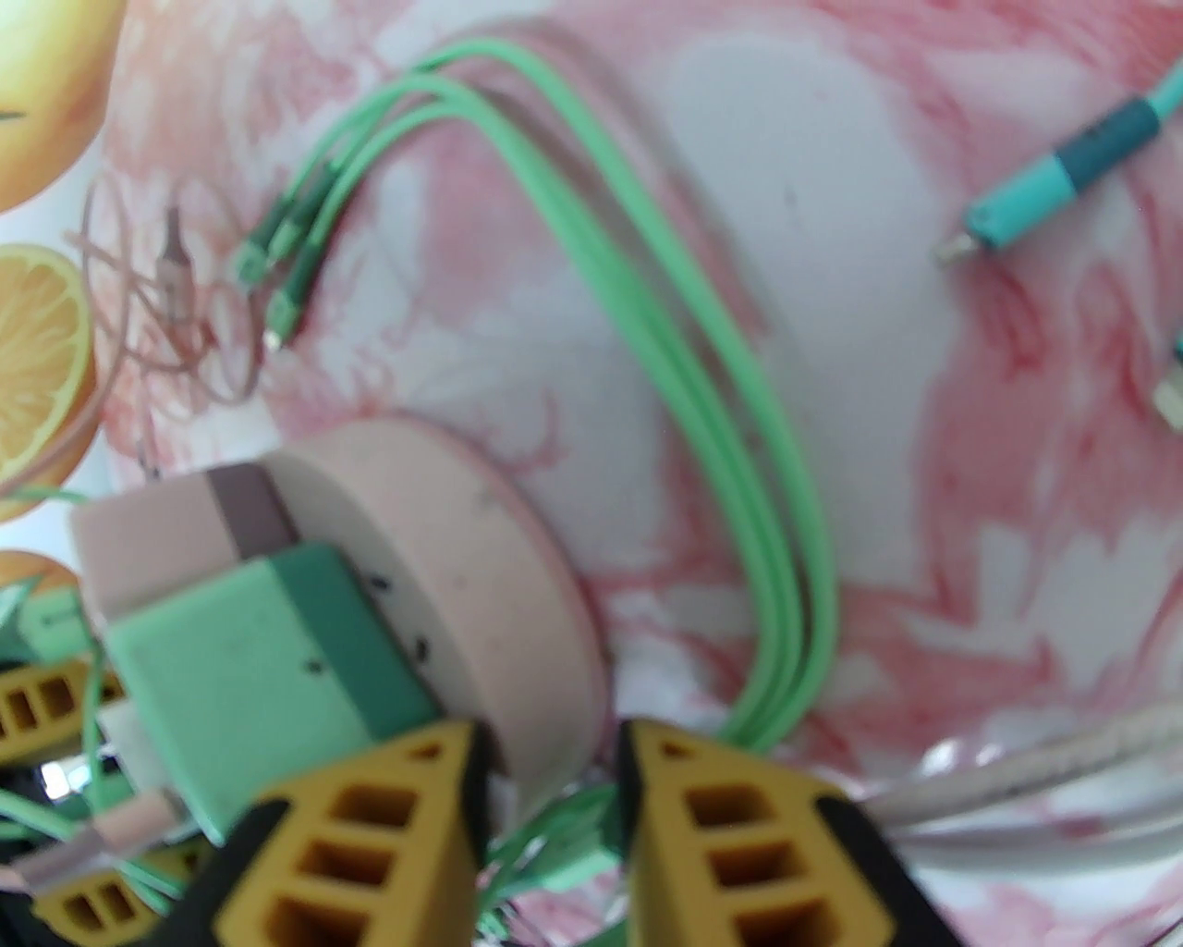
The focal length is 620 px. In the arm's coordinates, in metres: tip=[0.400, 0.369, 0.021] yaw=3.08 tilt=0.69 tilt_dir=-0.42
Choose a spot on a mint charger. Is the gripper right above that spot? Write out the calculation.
Mint charger: at (250, 666)
Going straight down, the gripper lands at: (641, 689)
Error right in the picture ~ -0.037 m
Error up in the picture ~ 0.017 m
Picture right, in the arm's axes = (cos(yaw), sin(yaw)) = (cos(3.08), sin(3.08)) = (-0.998, 0.062)
Picture up, in the arm's axes = (-sin(yaw), cos(yaw)) = (-0.062, -0.998)
Move = error right * picture right + error up * picture up = -0.037 * (-0.998, 0.062) + 0.017 * (-0.062, -0.998) = (0.036, -0.019) m
Target = tip + move = (0.400, 0.369) + (0.036, -0.019) = (0.436, 0.350) m
Distance to move = sqrt(0.036**2 + (-0.019)**2) = 0.041 m
Lined up (within 0.02 m)? 0.041 >= 0.02, so no
